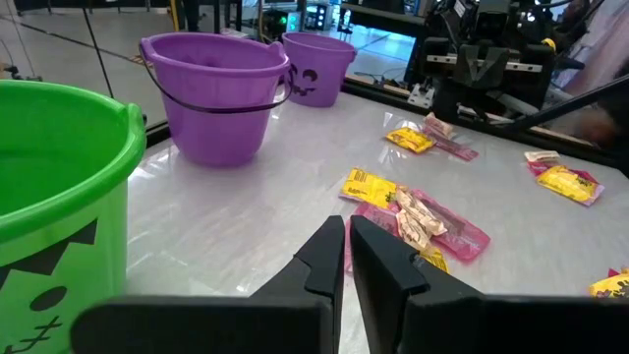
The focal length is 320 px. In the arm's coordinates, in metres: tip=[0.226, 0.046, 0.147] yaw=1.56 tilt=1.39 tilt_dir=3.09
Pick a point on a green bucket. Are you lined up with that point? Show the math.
Green bucket: at (73, 139)
Where the gripper would land, going straight down: below the image
Offset right in the image ~ -0.181 m
Offset up in the image ~ 0.129 m
Image right, in the arm's axes = (cos(yaw), sin(yaw)) = (cos(1.56), sin(1.56)) = (0.011, 1.000)
Image up, in the arm's axes = (-sin(yaw), cos(yaw)) = (-1.000, 0.011)
Move = offset right * image right + offset up * image up = -0.181 * (0.011, 1.000) + 0.129 * (-1.000, 0.011) = (-0.131, -0.180) m
New position = tip + move = (0.226, 0.046) + (-0.131, -0.180) = (0.095, -0.134) m
Distance to move = sqrt((-0.131)**2 + (-0.180)**2) = 0.223 m
Lined up (within 0.02 m)? 0.223 >= 0.02, so no
